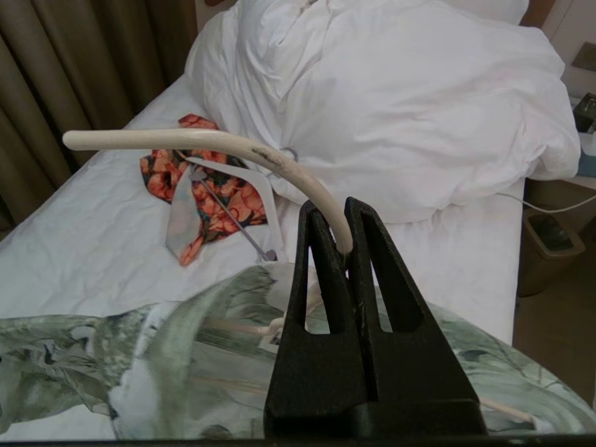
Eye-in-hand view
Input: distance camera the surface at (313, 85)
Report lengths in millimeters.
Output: 930 mm.
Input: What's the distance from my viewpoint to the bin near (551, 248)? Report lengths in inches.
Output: 55.2 in.
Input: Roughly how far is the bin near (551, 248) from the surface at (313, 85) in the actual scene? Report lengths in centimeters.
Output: 107.7 cm.
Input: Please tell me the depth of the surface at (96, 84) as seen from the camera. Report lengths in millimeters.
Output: 1759 mm.
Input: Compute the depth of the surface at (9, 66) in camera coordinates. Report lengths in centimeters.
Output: 142.7 cm.
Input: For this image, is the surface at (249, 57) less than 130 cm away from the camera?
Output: Yes.
